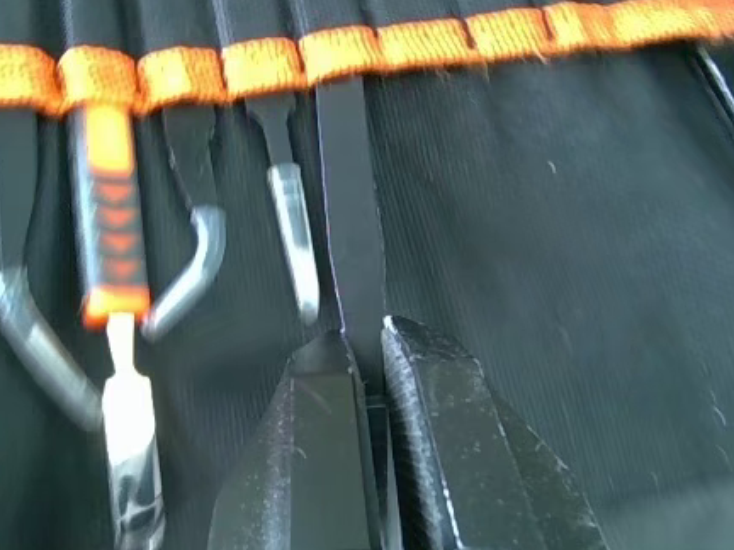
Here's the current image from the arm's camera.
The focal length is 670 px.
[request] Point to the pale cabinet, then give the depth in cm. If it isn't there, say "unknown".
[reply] unknown
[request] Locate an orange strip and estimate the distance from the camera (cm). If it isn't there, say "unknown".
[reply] <338, 53>, 11.9 cm
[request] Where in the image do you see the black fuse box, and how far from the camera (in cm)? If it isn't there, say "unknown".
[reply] unknown
